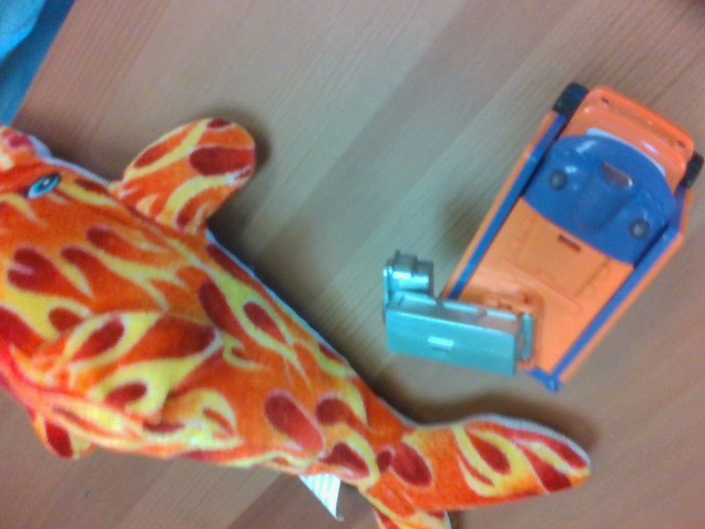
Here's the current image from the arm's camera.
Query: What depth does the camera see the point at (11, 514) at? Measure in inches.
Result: 16.5
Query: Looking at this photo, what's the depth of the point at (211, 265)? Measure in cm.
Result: 28.5
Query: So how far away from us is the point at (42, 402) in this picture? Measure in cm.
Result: 23.8
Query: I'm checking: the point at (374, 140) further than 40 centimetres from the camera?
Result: no
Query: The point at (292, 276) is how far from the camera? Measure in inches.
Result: 12.2
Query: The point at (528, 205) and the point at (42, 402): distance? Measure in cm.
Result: 17.9
